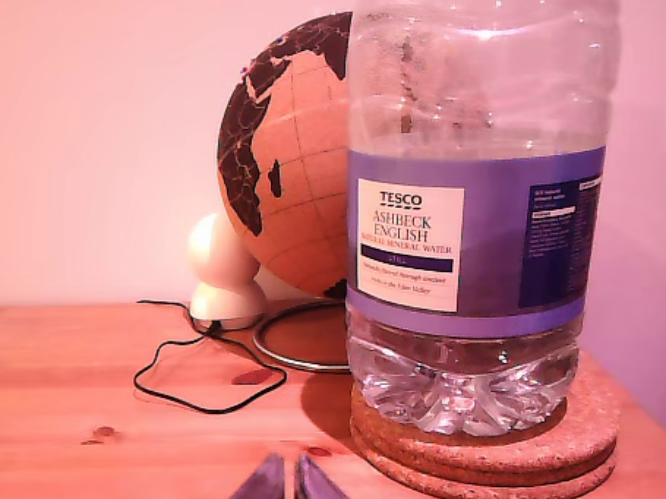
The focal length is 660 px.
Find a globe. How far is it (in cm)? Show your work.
Location: (283, 133)
Endpoints: (281, 279), (285, 34)
Span in pixels = sqrt((285 - 281)^2 + (279 - 34)^2) = 245 px
Physical span ≈ 19.7 cm
Distance from the camera = focal length * physical span / span in pixels = 660 * 19.7 / 245 = 53.1 cm
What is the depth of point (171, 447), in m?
0.50
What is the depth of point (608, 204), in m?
0.71
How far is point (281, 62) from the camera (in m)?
0.52
